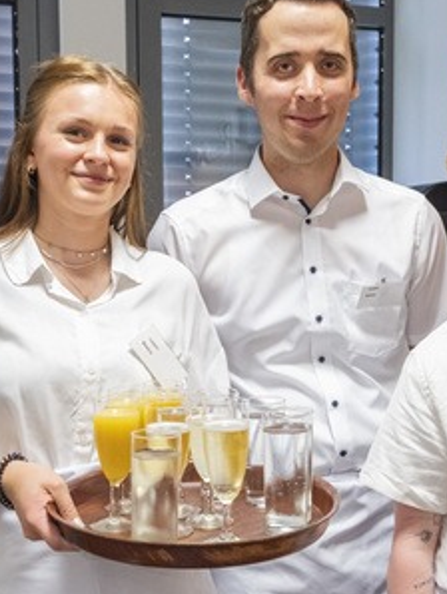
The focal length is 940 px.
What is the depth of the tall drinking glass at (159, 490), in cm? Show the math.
Endpoints: (156, 426), (155, 541)
True size ≈ 15.5 cm
Size in pixels = √((156 − 155)² + (541 − 426)²) = 115 px
Distance from the camera = focal length × true size ÷ size in pixels = 940 × 15.5 ÷ 115 = 126.7 cm
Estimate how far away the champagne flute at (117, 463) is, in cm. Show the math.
Endpoints: (117, 399), (117, 527)
True size ≈ 17.7 cm
Size in pixels = 527 − 399 = 128 px
Distance from the camera = focal length × true size ÷ size in pixels = 940 × 17.7 ÷ 128 = 130.0 cm
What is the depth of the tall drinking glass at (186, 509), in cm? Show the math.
Endpoints: (169, 405), (182, 536)
True size ≈ 18.7 cm
Size in pixels = √((182 − 169)² + (536 − 405)²) = 132 px
Distance from the camera = focal length × true size ÷ size in pixels = 940 × 18.7 ÷ 132 = 133.2 cm
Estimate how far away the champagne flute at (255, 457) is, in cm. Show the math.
Endpoints: (262, 398), (262, 506)
True size ≈ 16.5 cm
Size in pixels = 506 − 398 = 108 px
Distance from the camera = focal length × true size ÷ size in pixels = 940 × 16.5 ÷ 108 = 143.6 cm
